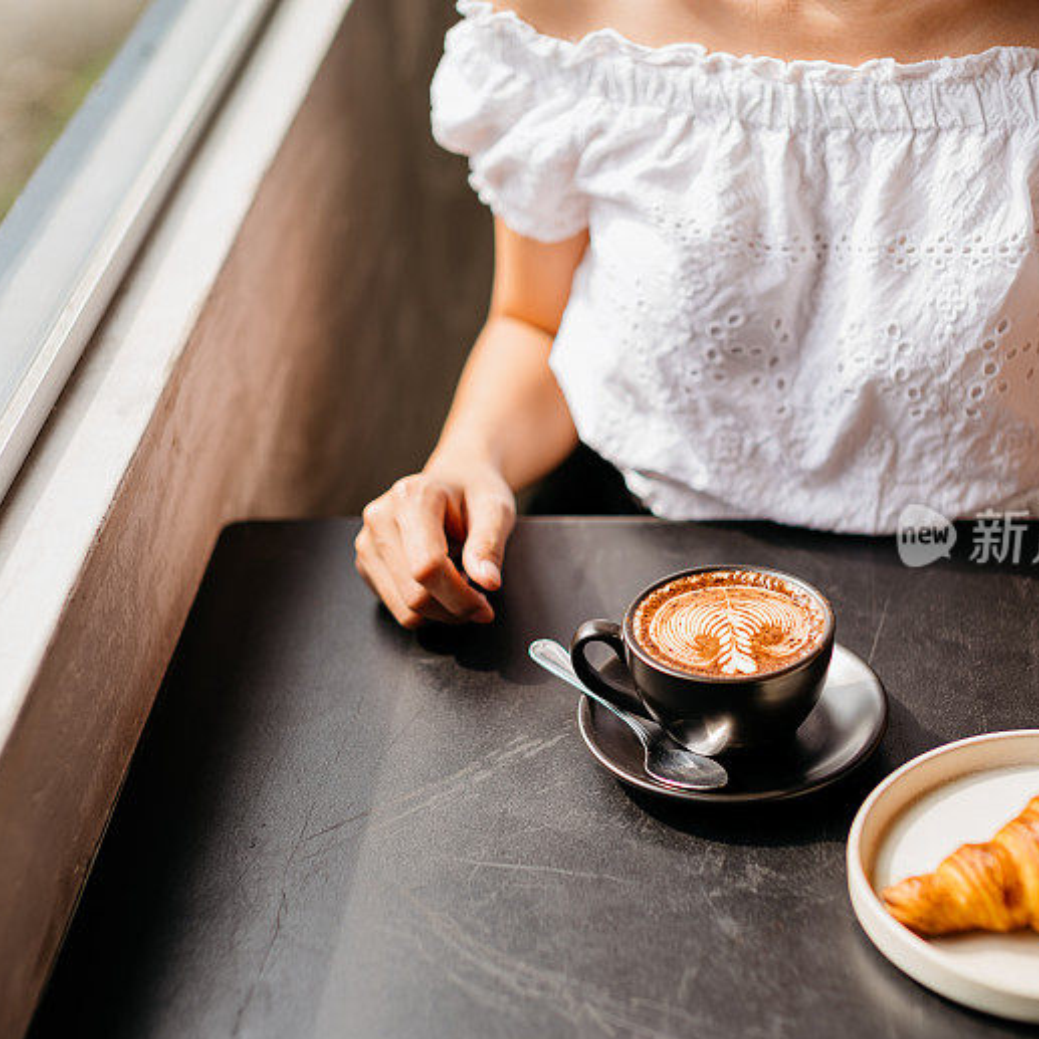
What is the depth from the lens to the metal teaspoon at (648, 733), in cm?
88.2
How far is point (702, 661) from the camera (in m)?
0.85
